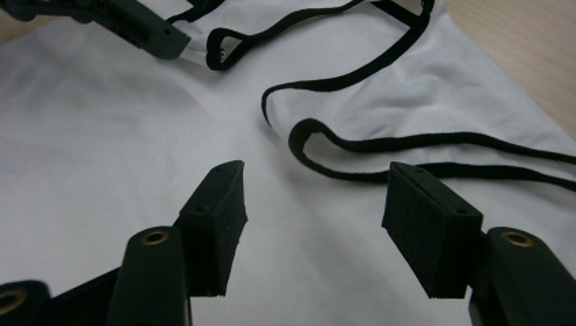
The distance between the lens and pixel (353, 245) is 14.1 cm.
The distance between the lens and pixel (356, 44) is 20.7 cm.
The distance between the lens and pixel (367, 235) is 14.3 cm.
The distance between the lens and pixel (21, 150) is 16.4 cm.
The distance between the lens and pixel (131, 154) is 16.4 cm.
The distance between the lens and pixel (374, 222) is 14.6 cm.
